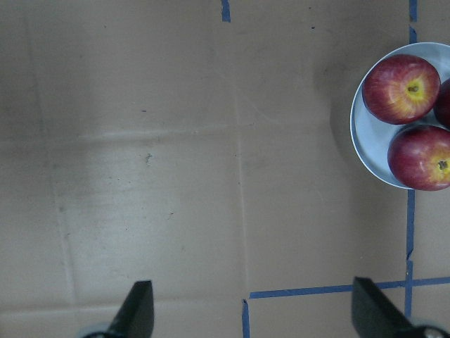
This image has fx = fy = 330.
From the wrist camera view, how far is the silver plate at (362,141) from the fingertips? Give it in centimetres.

The silver plate at (362,141) is located 33.1 centimetres from the end effector's fingertips.

